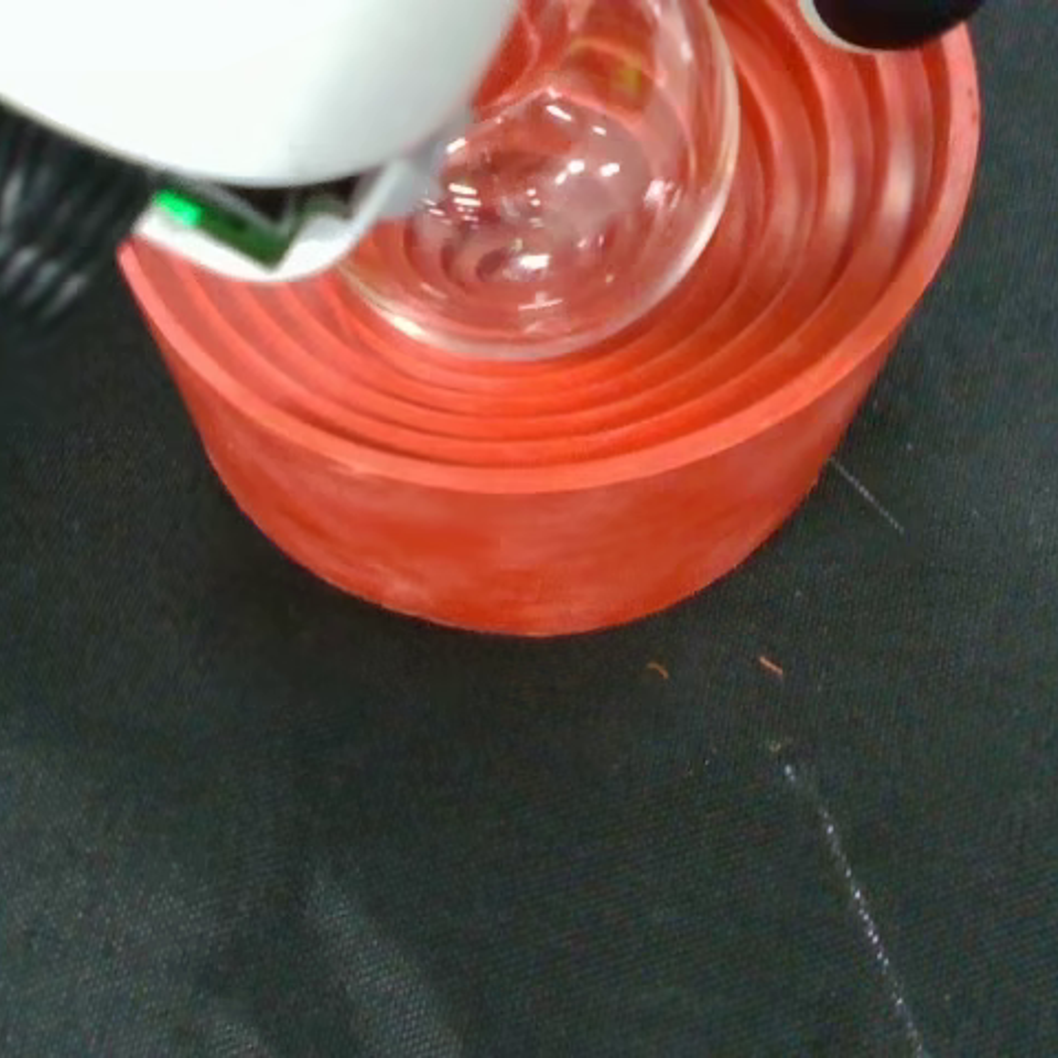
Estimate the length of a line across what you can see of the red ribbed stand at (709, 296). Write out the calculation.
Physical span ≈ 8.9 cm
Edge pixels: (236, 495), (968, 189)
Span in pixels = √((968 − 236)² + (495 − 189)²) = 793 px
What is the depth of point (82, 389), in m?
0.191
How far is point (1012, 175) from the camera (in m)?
0.191
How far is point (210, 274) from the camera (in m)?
0.147
